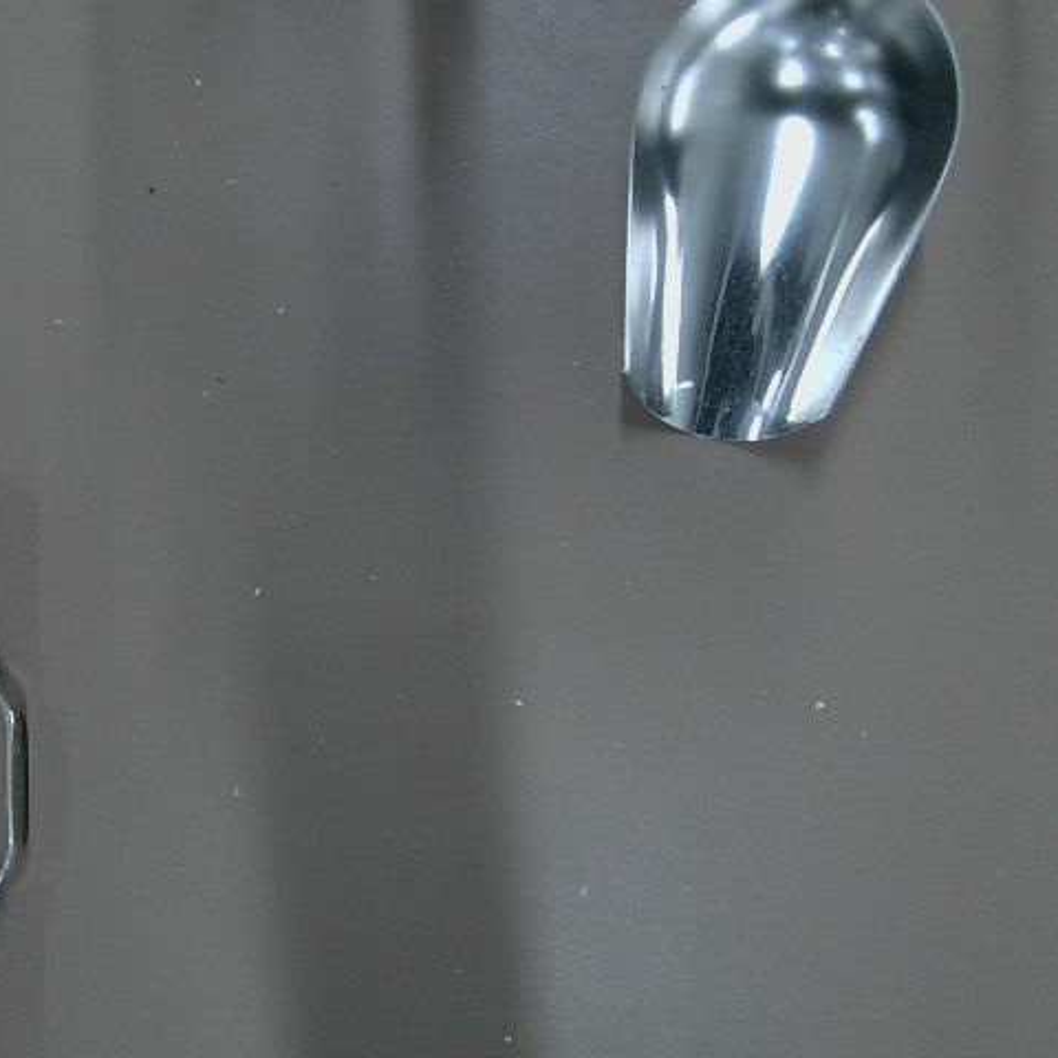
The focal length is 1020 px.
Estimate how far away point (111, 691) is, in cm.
37.9
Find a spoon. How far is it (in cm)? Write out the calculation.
Pixel: (794, 120)
Endpoints: (629, 211), (921, 224)
Span in pixels = √((921 − 629)² + (224 − 211)²) = 292 px
Real span ≈ 9.1 cm
Depth = focal length × real span / span in pixels = 1020 × 9.1 / 292 = 31.8 cm
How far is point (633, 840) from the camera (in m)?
0.357
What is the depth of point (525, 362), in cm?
36.3
